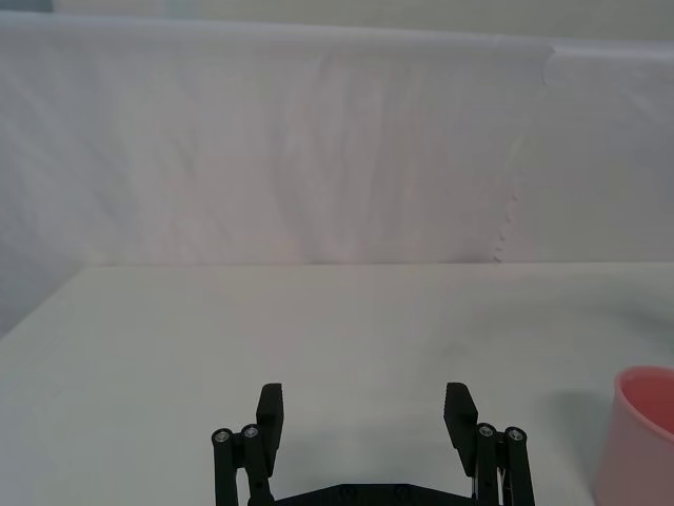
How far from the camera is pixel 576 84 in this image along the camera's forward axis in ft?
1.704

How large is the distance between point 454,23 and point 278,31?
238 mm

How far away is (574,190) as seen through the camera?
58.5cm

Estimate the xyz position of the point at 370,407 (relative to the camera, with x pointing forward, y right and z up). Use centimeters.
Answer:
(35.4, 2.5, -13.1)

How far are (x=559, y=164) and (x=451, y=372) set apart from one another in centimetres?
34.9

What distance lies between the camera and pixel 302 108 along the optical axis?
0.507 metres

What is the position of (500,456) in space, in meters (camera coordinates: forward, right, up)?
(0.139, 0.054, -0.068)

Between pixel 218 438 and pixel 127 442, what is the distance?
219mm

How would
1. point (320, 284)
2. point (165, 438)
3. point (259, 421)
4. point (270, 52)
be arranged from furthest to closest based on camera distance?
1. point (320, 284)
2. point (270, 52)
3. point (165, 438)
4. point (259, 421)

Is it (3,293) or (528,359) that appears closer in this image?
(528,359)

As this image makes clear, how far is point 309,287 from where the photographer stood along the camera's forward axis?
0.543 m

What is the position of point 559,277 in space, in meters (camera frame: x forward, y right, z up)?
(0.587, 0.309, -0.035)

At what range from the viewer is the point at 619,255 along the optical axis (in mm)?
636

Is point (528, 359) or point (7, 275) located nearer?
point (528, 359)

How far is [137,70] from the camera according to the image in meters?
0.471

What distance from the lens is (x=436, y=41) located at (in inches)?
19.00

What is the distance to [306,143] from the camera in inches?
20.75

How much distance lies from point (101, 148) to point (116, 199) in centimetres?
6.7

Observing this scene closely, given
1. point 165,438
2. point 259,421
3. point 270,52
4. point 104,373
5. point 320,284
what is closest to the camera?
point 259,421

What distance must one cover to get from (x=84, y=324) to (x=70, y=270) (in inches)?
6.70

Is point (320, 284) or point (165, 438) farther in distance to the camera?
point (320, 284)

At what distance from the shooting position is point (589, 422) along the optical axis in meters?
0.344

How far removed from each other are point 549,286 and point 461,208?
0.516 ft
